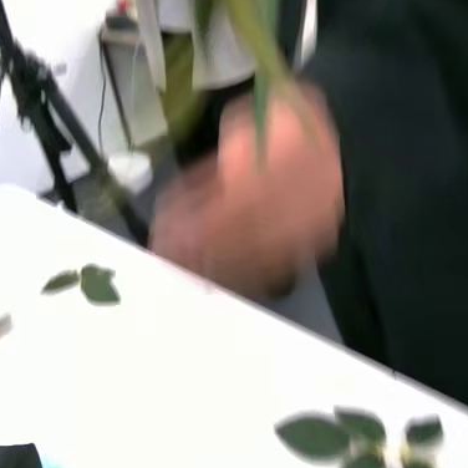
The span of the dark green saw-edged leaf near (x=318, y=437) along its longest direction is 65mm.
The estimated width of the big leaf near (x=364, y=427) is 28mm.
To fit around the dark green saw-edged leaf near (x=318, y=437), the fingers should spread 43mm.
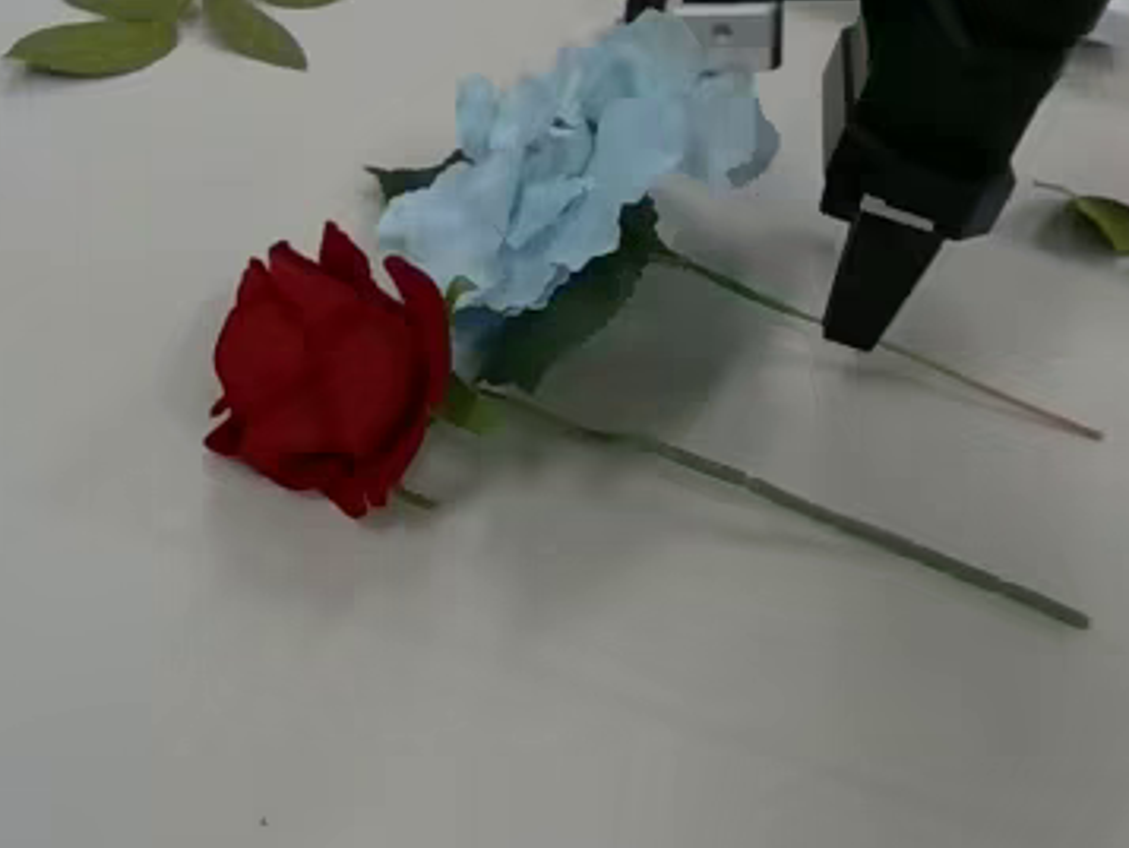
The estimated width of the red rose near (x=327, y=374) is 68mm.
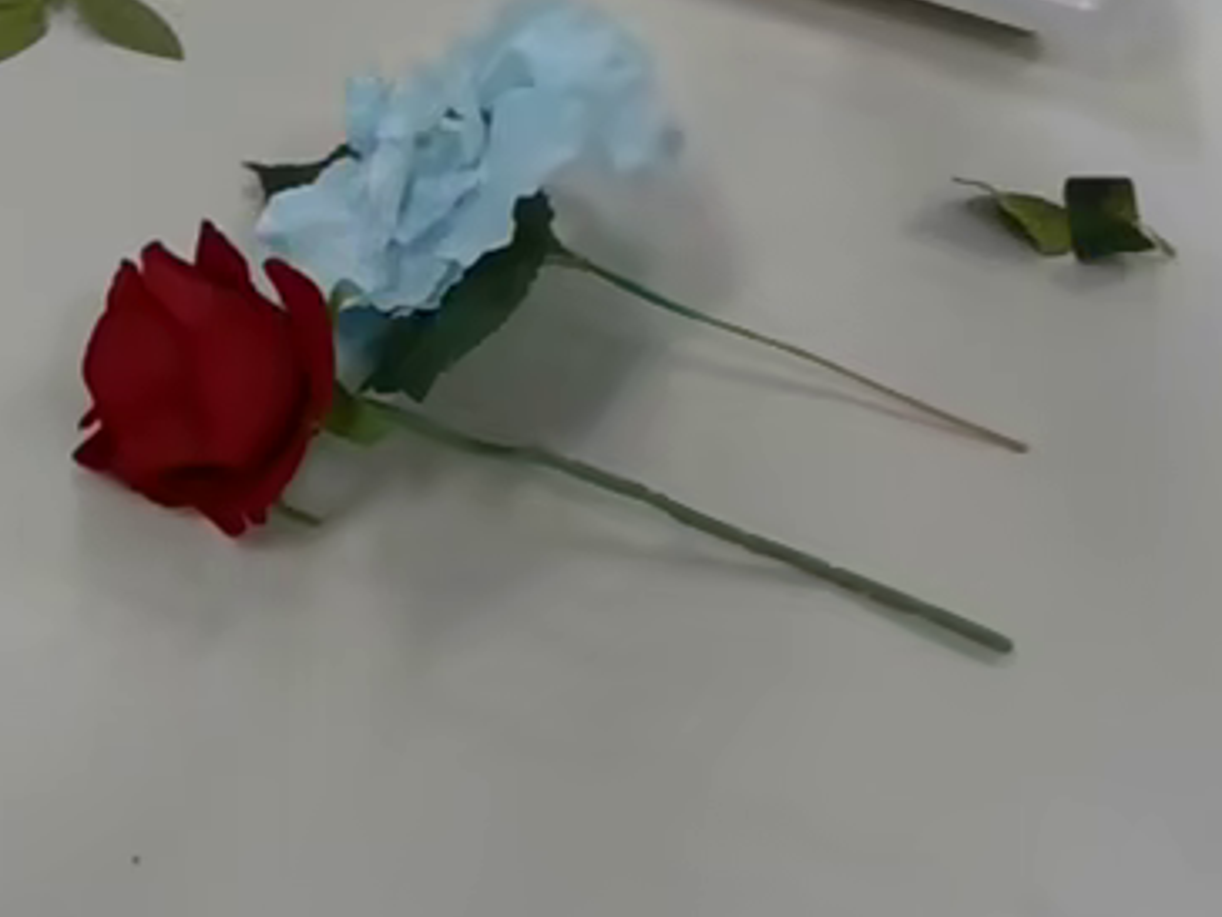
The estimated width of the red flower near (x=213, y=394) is 67mm.
